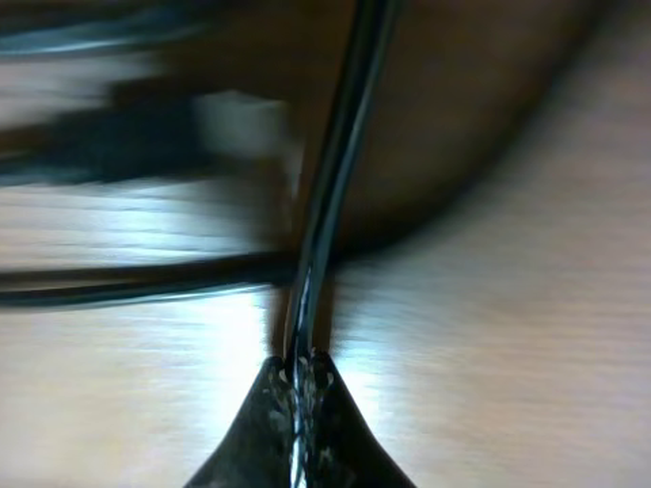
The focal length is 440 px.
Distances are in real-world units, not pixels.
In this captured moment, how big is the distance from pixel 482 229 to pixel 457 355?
3.5cm

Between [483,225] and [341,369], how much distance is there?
48mm

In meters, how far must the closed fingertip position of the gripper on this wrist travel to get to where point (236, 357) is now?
0.016

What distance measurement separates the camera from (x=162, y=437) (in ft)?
0.425

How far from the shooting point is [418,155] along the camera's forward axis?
67 mm

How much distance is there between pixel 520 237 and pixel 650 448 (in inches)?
3.30

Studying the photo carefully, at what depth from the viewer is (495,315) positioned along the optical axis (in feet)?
0.292

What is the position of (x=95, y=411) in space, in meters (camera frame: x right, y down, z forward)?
(-0.067, 0.049, 0.122)

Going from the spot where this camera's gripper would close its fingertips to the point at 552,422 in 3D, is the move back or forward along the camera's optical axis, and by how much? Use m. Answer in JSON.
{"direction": "forward", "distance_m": 0.019}

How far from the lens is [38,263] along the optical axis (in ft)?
0.274

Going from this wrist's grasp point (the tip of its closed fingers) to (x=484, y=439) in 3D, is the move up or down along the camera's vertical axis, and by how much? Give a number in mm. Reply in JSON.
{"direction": "down", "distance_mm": 18}

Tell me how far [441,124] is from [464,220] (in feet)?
0.059

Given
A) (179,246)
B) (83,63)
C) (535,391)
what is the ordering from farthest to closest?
1. (535,391)
2. (179,246)
3. (83,63)

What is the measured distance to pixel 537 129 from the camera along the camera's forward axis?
64 mm

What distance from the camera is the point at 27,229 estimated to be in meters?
0.078

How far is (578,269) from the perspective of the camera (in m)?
0.081

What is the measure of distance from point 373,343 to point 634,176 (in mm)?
55

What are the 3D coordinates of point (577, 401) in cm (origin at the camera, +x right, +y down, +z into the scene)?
(5.8, 3.7, 10.7)

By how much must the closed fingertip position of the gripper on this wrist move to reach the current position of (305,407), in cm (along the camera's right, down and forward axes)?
(0.5, -0.6, -1.9)

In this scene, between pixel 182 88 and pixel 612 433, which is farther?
pixel 612 433

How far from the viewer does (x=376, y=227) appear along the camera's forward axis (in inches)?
2.99

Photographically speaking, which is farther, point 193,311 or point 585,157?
point 193,311

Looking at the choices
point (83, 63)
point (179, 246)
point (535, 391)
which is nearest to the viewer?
point (83, 63)

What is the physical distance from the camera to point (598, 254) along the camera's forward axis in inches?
3.08

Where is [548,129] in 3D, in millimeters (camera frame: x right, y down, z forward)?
(31, -16, 64)

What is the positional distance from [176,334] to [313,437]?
0.045 meters

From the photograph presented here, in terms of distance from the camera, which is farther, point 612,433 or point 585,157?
point 612,433
